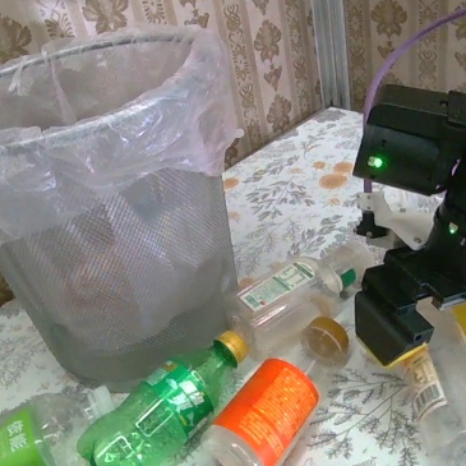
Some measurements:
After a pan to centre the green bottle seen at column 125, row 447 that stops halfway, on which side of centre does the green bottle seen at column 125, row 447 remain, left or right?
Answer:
Left.
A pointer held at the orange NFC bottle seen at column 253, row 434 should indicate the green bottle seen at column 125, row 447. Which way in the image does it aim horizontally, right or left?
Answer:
Left.
